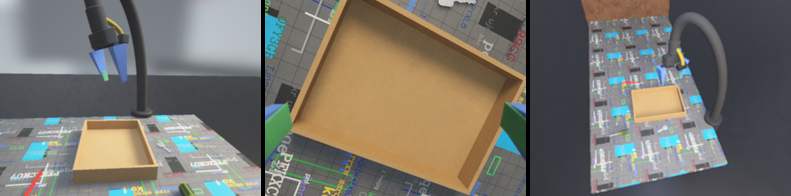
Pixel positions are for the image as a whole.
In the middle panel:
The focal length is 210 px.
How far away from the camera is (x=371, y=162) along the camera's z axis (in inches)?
12.09

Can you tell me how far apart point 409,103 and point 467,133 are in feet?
0.34

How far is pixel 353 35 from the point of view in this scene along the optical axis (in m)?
0.27

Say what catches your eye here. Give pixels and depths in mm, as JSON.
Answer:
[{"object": "tray", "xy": [404, 92], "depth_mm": 292}]

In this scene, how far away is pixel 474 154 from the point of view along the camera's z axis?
1.030 ft

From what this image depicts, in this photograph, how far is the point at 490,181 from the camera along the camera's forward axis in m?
0.35

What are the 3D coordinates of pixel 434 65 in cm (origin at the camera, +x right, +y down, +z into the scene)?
(5.5, -4.6, 29.2)

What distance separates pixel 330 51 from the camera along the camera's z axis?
266 mm

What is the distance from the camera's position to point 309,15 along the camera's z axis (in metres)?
0.26

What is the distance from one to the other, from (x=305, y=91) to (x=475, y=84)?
0.757ft

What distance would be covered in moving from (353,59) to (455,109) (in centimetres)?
16.4

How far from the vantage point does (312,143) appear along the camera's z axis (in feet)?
0.94

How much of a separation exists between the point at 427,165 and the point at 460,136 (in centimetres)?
6.7

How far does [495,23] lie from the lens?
29.8cm

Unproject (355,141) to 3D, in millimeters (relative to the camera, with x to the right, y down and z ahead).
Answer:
(-54, 58, 283)
